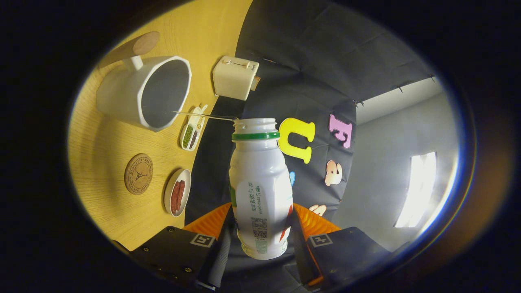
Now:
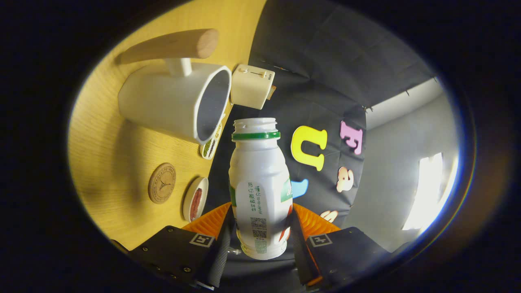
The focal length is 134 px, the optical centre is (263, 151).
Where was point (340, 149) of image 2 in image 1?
[328, 142]
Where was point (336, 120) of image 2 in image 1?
[325, 113]
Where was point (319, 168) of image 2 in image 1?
[306, 161]
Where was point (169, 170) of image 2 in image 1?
[145, 160]
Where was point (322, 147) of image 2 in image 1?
[310, 140]
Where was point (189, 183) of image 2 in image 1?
[169, 174]
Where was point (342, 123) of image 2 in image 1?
[332, 116]
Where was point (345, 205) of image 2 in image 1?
[334, 199]
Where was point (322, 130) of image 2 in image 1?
[310, 123]
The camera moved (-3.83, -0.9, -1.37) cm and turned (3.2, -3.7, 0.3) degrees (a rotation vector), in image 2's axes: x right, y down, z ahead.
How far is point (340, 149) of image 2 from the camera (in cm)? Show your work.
Match in image 1: (328, 142)
Lens distortion: too large to triangulate
Depth ~ 94.7 cm
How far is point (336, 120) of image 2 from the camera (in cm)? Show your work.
Match in image 1: (325, 113)
Lens distortion: too large to triangulate
Depth ~ 97.3 cm
